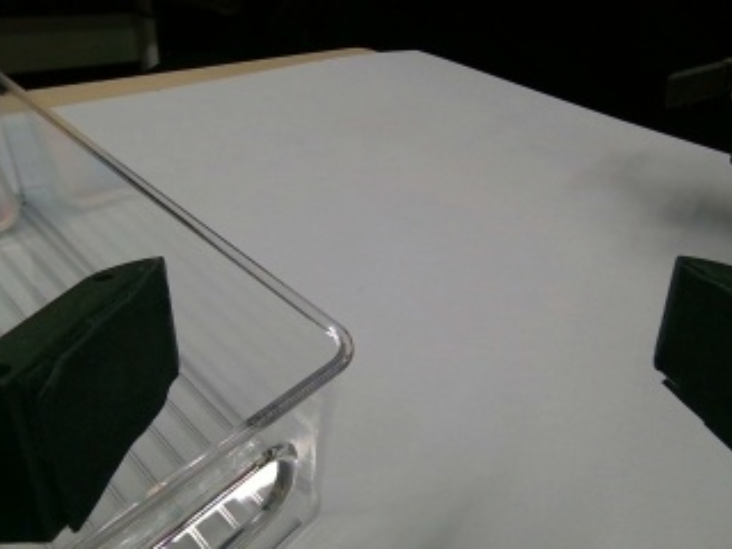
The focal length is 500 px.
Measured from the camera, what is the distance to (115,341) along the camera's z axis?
75mm

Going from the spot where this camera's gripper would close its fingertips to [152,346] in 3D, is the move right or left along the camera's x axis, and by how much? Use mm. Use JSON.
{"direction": "left", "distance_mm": 50}

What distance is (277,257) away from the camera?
270mm

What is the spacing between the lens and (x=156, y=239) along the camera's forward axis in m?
0.189

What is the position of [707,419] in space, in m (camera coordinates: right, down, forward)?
(0.057, 0.024, 0.080)

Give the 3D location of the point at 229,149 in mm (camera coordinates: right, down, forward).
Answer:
(-99, -91, 365)

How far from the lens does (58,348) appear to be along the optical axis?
6.3 centimetres

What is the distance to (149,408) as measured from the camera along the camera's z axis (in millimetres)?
84

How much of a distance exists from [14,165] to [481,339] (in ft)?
0.845

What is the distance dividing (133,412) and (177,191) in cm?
25.8

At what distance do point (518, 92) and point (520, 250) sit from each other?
1.201 feet

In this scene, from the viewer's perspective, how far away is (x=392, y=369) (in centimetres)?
21.7

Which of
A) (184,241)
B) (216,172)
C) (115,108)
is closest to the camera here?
(184,241)

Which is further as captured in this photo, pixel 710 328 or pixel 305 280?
pixel 305 280

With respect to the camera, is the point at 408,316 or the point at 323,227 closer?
the point at 408,316

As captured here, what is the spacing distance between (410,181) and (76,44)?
165.6cm

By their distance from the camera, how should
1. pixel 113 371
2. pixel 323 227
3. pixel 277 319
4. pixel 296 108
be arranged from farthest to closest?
1. pixel 296 108
2. pixel 323 227
3. pixel 277 319
4. pixel 113 371

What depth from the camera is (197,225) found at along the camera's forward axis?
154mm

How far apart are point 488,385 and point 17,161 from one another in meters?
0.261

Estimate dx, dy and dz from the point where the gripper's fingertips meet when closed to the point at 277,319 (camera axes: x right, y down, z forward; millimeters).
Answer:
(-39, 11, 31)

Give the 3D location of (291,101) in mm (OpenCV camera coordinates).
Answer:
(-68, -159, 460)

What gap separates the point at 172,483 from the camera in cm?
9.4

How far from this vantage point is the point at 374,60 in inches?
24.37

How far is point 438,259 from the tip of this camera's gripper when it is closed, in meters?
0.180

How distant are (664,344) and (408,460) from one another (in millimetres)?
116

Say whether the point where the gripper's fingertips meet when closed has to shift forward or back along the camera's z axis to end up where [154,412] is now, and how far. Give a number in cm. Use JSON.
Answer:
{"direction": "back", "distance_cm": 2.5}
